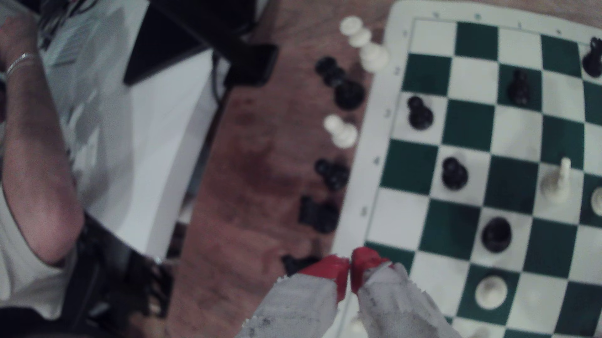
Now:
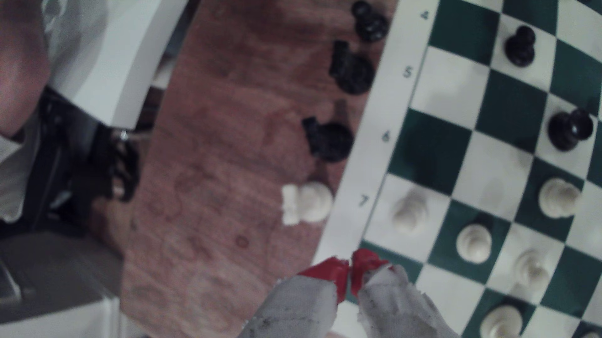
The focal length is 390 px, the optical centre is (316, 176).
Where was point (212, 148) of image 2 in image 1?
[224, 277]
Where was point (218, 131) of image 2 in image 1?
[228, 264]
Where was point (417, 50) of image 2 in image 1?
[371, 192]
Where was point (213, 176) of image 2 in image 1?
[226, 298]
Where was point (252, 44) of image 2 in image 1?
[250, 195]
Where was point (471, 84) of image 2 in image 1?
[414, 213]
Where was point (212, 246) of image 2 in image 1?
out of view
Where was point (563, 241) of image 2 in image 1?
[505, 325]
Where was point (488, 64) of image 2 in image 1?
[428, 193]
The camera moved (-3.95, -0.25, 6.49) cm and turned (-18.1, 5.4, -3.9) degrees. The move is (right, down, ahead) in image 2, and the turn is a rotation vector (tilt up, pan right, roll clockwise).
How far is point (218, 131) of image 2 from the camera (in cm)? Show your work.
Match in image 1: (228, 264)
Lens distortion: small
Without the rotation = (228, 264) rotated by (18.1, -5.4, 3.9) degrees = (188, 132)
Shift in x = 188 - 218 = -30 px
Pixels from centre = 188 - 316 = -128 px
Depth = (focal length * move right - pixels from centre * move ahead) / shift = (390 * (-3.95) - (-128) * 6.49) / (-30) = (-1540.5 - (-830.72)) / (-30) = -709.78 / (-30) = 23.7 cm
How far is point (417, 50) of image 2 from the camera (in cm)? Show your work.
Match in image 1: (371, 192)
Lens distortion: too large to triangulate
Depth ~ 19.4 cm
